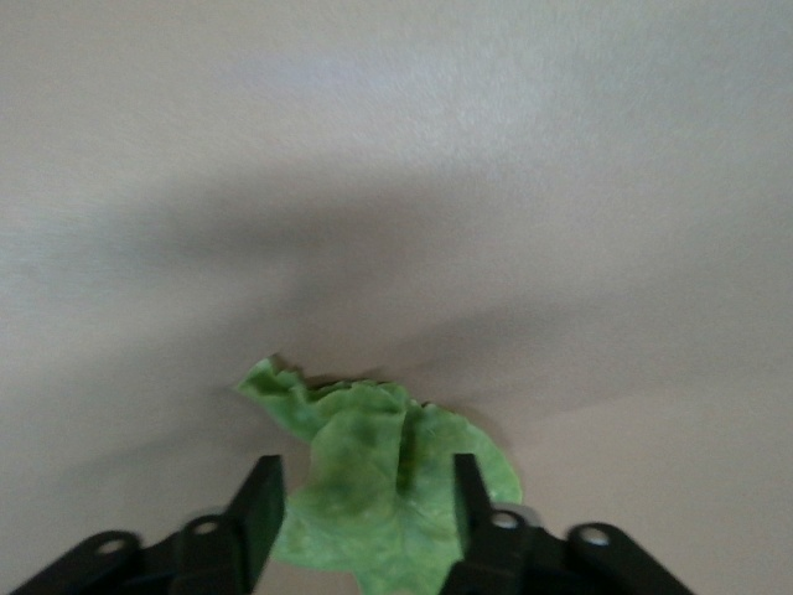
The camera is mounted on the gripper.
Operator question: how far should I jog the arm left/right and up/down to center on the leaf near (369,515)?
Move 0.1 centimeters to the right and 0.9 centimeters down to align with the leaf.
